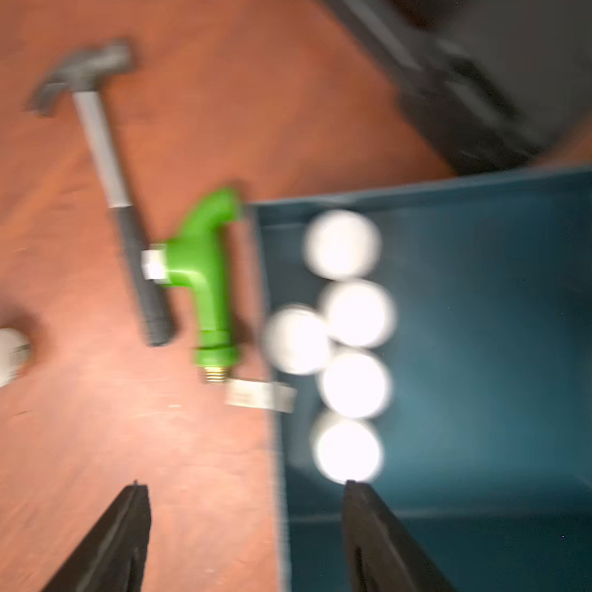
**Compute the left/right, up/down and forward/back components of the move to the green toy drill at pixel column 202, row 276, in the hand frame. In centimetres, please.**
3.0 to the left, 1.0 up and 12.6 forward

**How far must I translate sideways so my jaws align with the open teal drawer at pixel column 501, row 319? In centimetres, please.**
14.8 to the right

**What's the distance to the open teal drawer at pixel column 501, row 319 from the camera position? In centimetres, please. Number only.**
21.5

